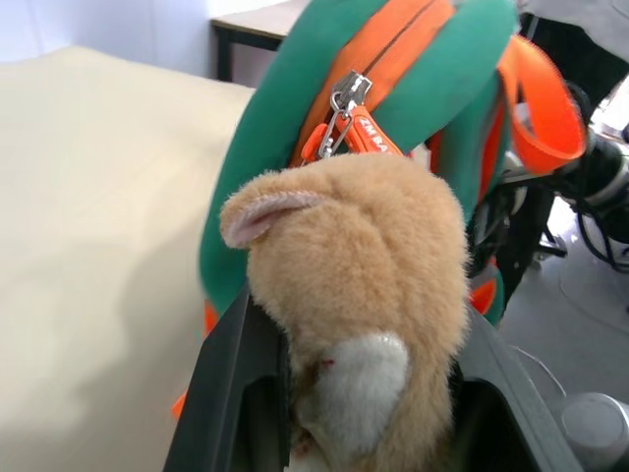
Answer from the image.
* **the plush toy @ x=363, y=265 z-depth:** 0.059m.
* **depth of the spot at x=222, y=350:** 0.066m.
* **depth of the spot at x=371, y=198:** 0.065m.
* **front-most of the spot at x=490, y=326, the spot at x=142, y=232:** The spot at x=490, y=326.
